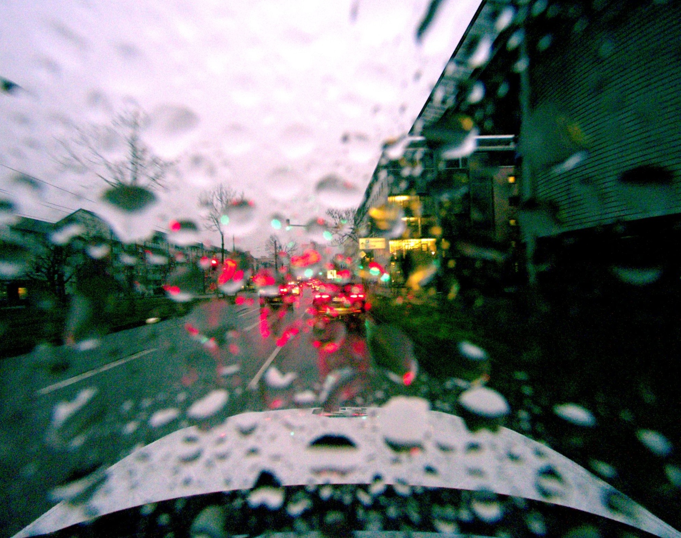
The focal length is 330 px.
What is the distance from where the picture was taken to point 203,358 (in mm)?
6650

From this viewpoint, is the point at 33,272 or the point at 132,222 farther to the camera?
the point at 33,272

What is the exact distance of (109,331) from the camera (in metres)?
10.5

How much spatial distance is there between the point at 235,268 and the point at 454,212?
3758 centimetres

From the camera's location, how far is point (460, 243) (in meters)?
50.2

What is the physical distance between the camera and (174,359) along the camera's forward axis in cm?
659

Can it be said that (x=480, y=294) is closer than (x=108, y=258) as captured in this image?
Yes

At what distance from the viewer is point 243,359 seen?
6.41 meters

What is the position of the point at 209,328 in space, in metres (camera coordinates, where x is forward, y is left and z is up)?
(11.01, 4.38, -1.98)

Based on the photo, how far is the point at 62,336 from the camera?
29.1 feet

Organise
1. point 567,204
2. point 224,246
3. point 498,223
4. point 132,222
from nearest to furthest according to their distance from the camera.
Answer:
point 132,222, point 567,204, point 224,246, point 498,223

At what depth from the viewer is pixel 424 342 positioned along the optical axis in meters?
7.14

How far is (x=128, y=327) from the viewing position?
37.9 feet

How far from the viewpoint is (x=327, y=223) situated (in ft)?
97.0

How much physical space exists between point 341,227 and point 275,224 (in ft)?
16.2

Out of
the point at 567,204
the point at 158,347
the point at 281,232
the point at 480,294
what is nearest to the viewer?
the point at 158,347

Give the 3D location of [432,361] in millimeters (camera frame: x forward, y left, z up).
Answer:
(6510, -1784, -1786)

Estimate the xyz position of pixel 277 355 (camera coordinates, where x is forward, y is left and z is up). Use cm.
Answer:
(695, 133, -180)

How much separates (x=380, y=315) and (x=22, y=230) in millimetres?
66759

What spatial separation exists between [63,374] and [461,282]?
28.2 m

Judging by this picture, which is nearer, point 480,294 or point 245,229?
point 480,294

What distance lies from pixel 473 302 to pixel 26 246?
68.3 m

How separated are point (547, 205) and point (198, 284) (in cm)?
5041
